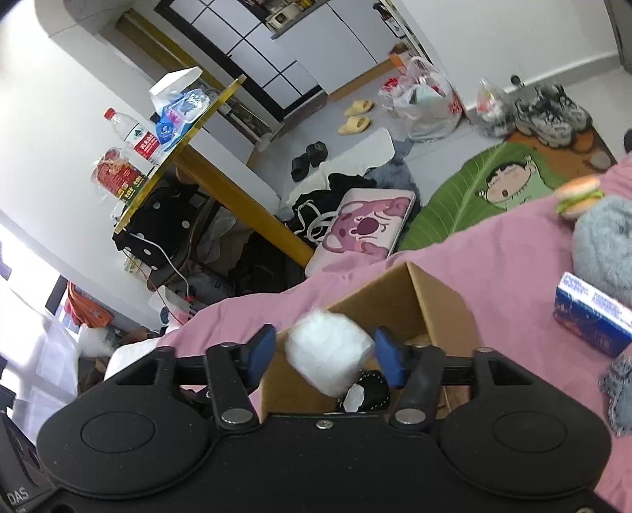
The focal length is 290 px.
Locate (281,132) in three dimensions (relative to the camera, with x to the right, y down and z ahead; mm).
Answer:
(-405, -1188, 2540)

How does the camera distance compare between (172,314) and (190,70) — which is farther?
(172,314)

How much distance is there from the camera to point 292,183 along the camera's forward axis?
170.4cm

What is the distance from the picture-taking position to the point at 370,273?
32.0 centimetres

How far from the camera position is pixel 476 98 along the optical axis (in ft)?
2.919

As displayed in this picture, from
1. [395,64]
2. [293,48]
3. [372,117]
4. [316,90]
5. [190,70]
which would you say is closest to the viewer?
[190,70]

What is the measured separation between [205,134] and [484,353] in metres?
1.582

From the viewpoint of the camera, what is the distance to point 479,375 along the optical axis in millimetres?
71

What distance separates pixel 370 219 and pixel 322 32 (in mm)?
1653

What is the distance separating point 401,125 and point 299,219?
27.60 inches

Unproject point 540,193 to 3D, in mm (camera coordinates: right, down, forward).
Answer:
(612, -189, 651)

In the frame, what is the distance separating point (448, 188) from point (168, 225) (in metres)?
1.066

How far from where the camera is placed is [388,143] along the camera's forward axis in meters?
1.271

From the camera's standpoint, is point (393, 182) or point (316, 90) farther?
point (316, 90)

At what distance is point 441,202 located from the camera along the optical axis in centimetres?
89.8

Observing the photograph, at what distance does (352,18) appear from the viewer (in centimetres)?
152.1

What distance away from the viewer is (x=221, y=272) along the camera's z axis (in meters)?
1.333

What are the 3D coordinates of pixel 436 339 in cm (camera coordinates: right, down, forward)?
(5.7, 4.0, 13.8)

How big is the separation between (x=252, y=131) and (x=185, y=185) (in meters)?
1.752

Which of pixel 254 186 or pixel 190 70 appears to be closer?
pixel 190 70

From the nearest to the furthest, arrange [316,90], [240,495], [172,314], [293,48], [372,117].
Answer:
1. [240,495]
2. [172,314]
3. [372,117]
4. [293,48]
5. [316,90]

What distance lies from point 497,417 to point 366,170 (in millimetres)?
1285

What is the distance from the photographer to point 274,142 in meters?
2.490
